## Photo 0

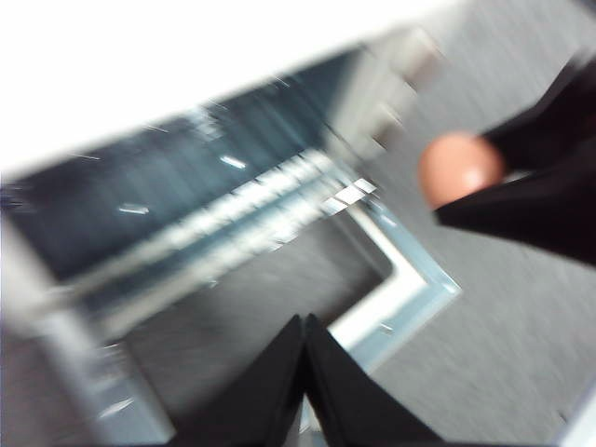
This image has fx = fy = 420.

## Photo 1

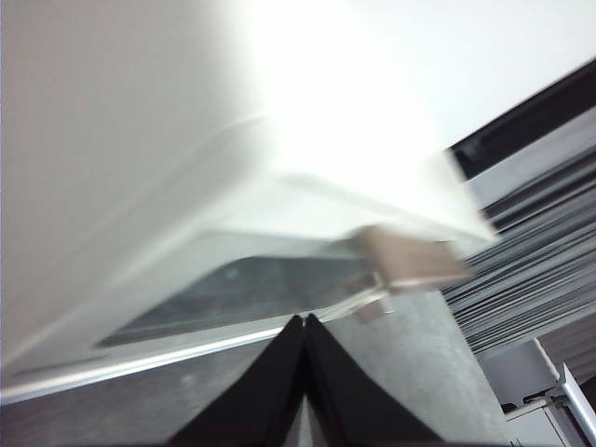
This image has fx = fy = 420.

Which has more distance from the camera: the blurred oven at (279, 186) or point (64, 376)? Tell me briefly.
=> Point (64, 376) is farther.
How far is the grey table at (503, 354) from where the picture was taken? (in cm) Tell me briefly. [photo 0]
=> The camera is 41cm from the grey table at (503, 354).
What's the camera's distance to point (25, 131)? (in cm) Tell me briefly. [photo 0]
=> The camera is 17cm from point (25, 131).
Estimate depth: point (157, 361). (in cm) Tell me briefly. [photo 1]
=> It's roughly 25cm from the lens.
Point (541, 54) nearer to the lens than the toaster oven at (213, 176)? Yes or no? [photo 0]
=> no
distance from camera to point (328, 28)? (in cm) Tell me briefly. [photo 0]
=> About 25cm.
